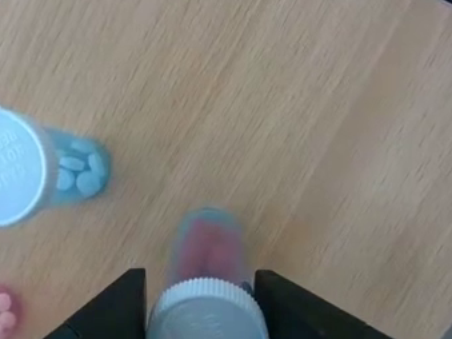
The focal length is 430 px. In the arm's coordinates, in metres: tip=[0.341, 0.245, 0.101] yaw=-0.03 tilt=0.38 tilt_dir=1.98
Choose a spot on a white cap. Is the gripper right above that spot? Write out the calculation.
White cap: pixel (207, 330)
Where the gripper would land: (202, 287)
Gap right in the picture ≈ 0.003 m
Gap up in the picture ≈ -0.005 m
Picture right, in the arm's axes = (cos(yaw), sin(yaw)) = (cos(-0.03), sin(-0.03)) = (1.000, -0.030)
Picture up, in the arm's axes = (-sin(yaw), cos(yaw)) = (0.030, 1.000)
Move = gap right * picture right + gap up * picture up = 0.003 * (1.000, -0.030) + (-0.005) * (0.030, 1.000) = (0.003, -0.005) m
Goal = tip + move = (0.341, 0.245) + (0.003, -0.005) = (0.344, 0.240) m
Distance to move = sqrt(0.003^2 + (-0.005)^2) = 0.006 m
Lined up (within 0.02 m)? 0.006 < 0.02, so yes
